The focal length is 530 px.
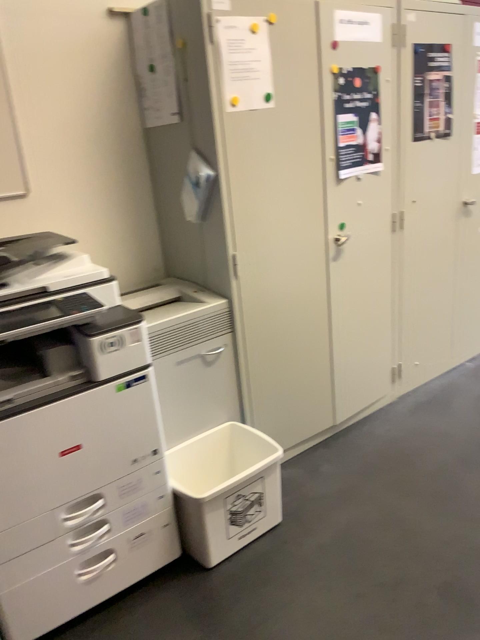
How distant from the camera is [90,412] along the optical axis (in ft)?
5.06

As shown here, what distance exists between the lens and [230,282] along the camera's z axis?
204 centimetres

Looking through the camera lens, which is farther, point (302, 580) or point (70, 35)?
point (70, 35)

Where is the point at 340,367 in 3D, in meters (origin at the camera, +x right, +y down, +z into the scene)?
(0.48, 0.26, 2.50)

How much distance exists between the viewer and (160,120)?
2.02 m

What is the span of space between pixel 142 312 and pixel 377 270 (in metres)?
1.21

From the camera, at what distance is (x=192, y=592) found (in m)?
1.75

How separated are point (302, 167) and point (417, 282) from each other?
1.08m

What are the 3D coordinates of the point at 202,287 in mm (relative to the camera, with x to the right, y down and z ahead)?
(-150, -105, 2186)

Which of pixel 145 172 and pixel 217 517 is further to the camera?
pixel 145 172

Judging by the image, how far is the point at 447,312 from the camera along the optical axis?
294 cm

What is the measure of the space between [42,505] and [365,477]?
4.30 ft

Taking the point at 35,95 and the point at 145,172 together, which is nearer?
the point at 35,95

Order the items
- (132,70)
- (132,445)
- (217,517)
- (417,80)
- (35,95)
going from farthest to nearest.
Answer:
(417,80), (132,70), (35,95), (217,517), (132,445)

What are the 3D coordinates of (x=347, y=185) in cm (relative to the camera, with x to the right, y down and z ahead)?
(47, -55, 230)

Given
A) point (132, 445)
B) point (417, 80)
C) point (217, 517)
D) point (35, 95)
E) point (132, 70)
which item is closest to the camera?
point (132, 445)

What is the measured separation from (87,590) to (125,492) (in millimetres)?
325

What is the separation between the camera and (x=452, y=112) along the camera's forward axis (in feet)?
8.63

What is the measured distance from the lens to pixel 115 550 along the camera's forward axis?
1698mm

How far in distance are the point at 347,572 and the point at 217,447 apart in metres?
0.65

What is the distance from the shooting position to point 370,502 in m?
2.08

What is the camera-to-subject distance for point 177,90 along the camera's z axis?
202cm

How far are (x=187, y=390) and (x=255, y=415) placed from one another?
379 millimetres
